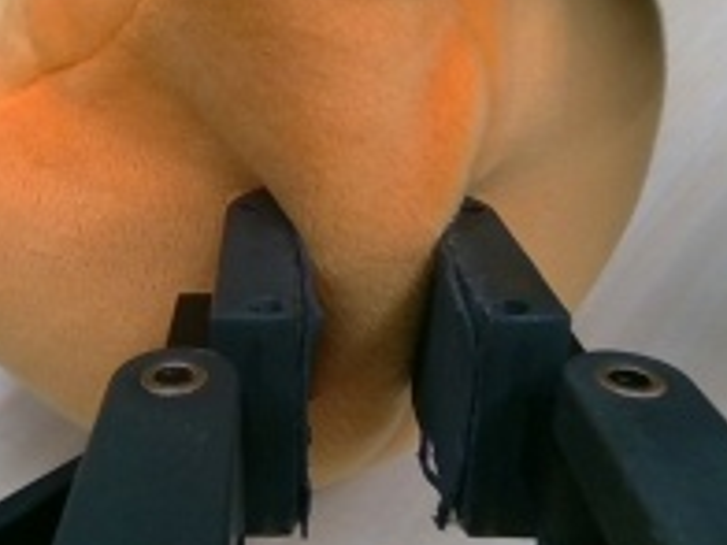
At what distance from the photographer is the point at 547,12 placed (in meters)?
0.114

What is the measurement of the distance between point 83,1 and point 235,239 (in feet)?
0.171

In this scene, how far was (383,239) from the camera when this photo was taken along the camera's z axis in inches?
3.70

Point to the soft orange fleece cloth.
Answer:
(280,87)

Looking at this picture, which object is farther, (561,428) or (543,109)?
(543,109)

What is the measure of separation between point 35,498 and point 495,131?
74 mm

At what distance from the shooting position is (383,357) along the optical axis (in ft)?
0.325

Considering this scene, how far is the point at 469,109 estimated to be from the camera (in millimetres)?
96

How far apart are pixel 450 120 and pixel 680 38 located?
22.5 centimetres

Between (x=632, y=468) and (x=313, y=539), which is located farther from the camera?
(x=313, y=539)

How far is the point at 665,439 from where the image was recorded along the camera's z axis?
0.068 metres

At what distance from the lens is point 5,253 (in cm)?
10.6

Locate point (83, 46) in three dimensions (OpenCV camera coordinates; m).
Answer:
(-0.038, -0.031, 0.105)

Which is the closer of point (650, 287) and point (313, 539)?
point (313, 539)

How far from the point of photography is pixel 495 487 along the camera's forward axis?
0.084m

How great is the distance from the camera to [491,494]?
0.278ft

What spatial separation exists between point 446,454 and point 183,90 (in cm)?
5.1

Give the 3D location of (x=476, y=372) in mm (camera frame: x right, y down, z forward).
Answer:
(11, 10, 80)
